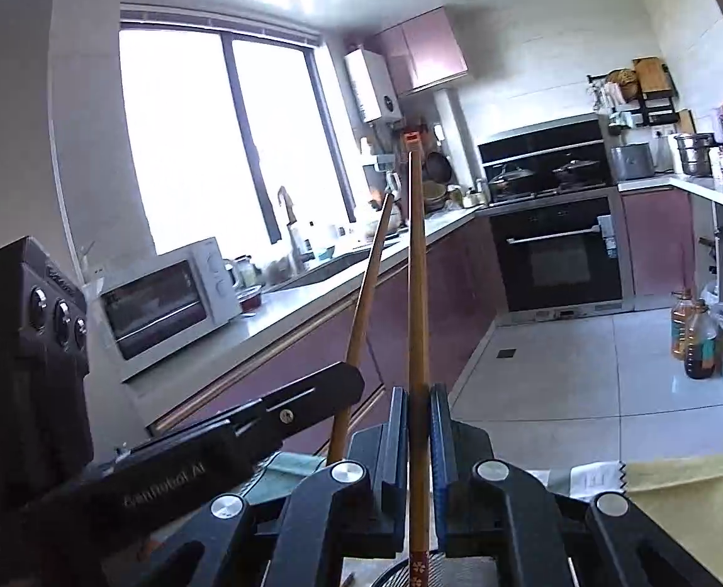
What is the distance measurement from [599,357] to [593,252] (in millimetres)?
660

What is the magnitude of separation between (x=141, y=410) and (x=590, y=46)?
300.6cm

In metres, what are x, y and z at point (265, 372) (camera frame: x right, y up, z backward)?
(-0.230, -0.184, -0.888)

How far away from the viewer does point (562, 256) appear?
6.745 ft

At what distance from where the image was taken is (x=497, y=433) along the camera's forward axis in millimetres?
1454

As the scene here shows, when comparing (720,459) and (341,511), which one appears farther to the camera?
(720,459)

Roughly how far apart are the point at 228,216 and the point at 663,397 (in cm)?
204.4

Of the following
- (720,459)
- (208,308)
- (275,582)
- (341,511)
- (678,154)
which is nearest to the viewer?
(275,582)

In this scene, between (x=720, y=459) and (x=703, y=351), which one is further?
(x=703, y=351)

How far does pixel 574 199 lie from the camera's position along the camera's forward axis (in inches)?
74.96

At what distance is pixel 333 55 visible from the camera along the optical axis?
7.275ft

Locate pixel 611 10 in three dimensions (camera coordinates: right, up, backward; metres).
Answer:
(1.617, 1.995, -1.695)

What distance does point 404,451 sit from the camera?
3.43 inches

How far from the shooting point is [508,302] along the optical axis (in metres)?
2.342

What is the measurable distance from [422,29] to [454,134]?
83.2 centimetres

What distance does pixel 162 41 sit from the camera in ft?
4.449

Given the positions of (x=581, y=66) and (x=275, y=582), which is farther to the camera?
(x=581, y=66)

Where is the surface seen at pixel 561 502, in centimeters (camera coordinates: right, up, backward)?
(4.0, -4.3, -6.3)

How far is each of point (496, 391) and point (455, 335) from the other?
34.0 centimetres

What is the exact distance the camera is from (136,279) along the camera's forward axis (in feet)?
2.781

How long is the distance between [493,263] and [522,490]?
93.63 inches

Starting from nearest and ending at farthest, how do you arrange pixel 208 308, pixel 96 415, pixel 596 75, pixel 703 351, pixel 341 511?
pixel 341 511, pixel 96 415, pixel 208 308, pixel 703 351, pixel 596 75

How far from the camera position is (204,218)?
1570mm
